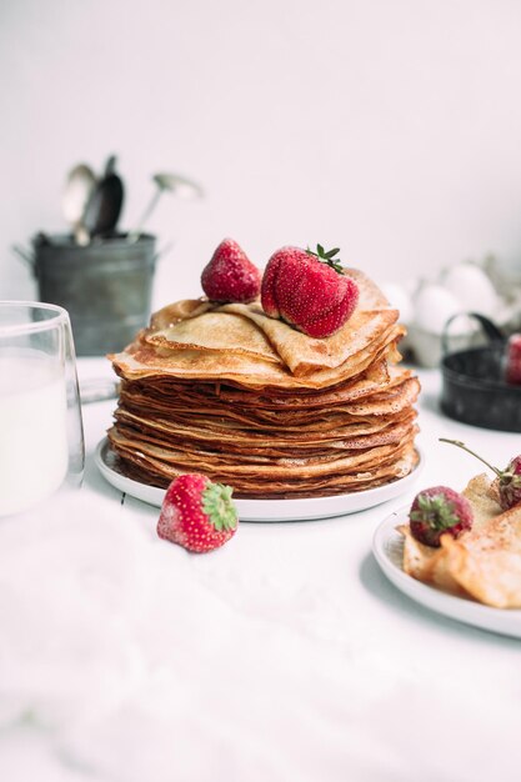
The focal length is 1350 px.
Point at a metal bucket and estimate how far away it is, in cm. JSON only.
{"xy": [98, 286], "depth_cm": 125.9}
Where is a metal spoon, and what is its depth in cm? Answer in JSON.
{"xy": [104, 202], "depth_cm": 129.3}
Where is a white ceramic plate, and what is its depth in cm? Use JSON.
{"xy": [265, 505], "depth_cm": 79.5}
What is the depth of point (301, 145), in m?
1.454
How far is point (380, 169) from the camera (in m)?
1.478
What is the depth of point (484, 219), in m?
1.509
